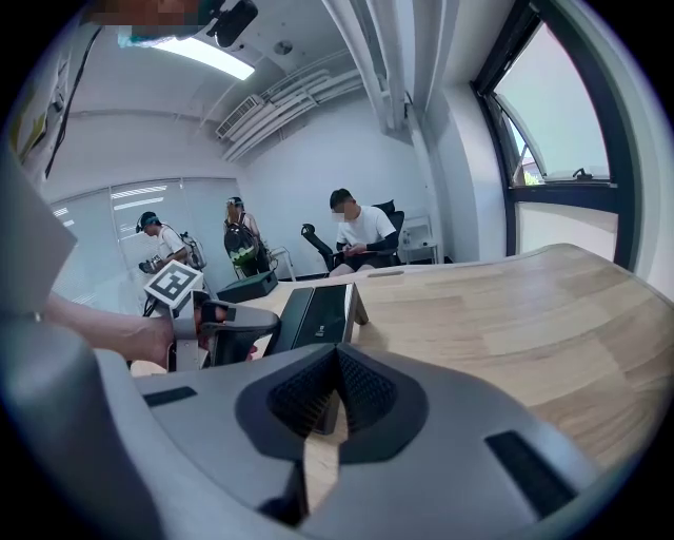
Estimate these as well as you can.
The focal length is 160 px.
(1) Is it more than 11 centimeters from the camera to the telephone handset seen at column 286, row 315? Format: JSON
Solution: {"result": true}
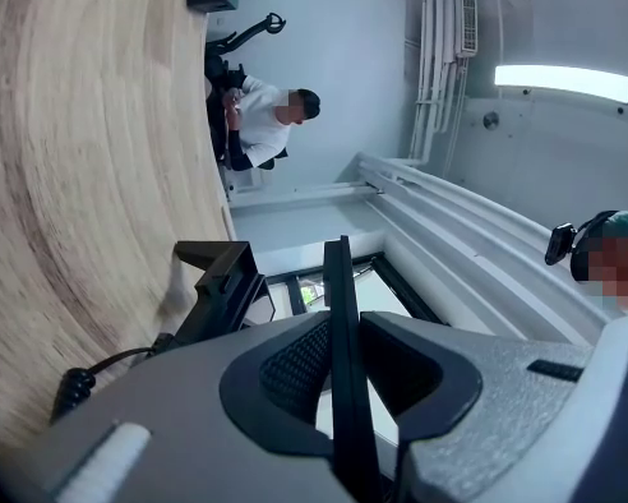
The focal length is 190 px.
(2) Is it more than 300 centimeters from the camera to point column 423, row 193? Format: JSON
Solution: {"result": false}
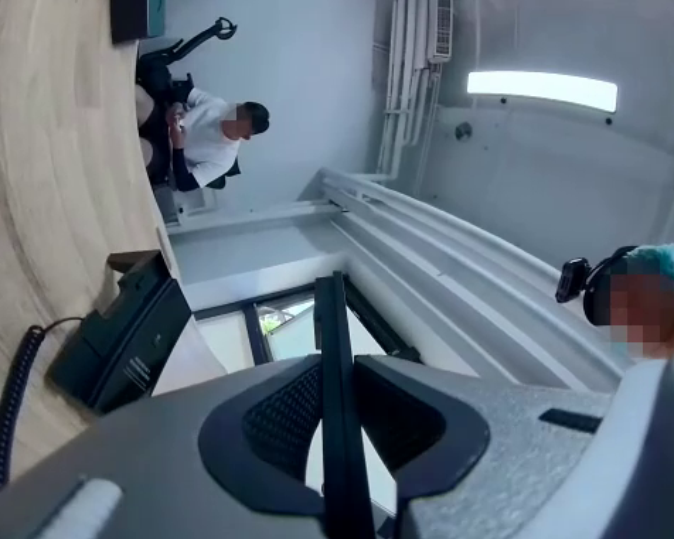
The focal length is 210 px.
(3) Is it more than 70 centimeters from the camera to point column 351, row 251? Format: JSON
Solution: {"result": true}
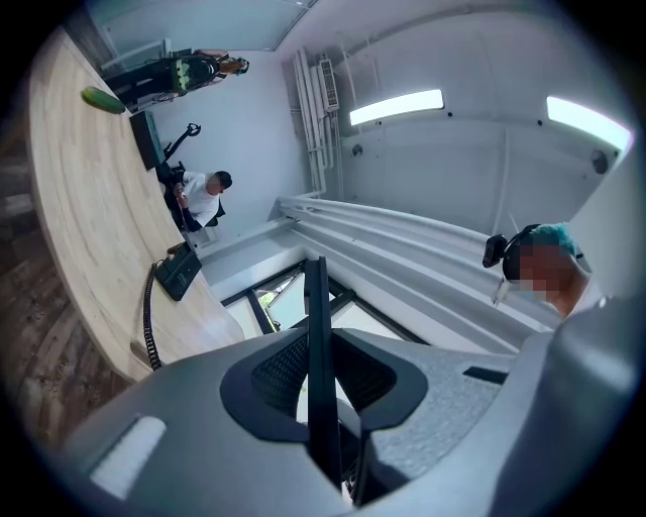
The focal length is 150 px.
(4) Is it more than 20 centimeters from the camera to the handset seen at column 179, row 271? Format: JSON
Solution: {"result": true}
